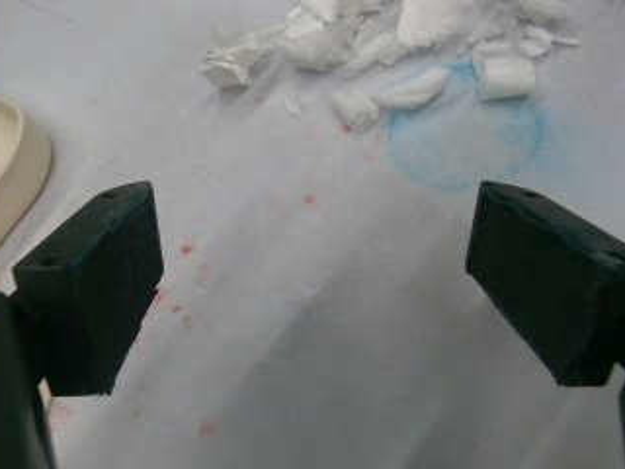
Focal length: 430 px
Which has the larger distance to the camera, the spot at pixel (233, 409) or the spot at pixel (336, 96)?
spot at pixel (336, 96)
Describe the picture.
Two dark gripper jaws are open over a white surface marked with red specks and a pale blue ring, with crumpled white scraps at the top and part of a cream object at the left edge.
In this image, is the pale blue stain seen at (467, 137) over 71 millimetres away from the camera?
yes
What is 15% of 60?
9
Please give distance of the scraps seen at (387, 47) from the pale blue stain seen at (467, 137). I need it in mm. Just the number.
48
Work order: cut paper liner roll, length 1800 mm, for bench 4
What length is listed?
1800 mm
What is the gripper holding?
The gripper is open and isn't holding anything.
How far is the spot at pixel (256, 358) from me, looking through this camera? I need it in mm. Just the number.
122
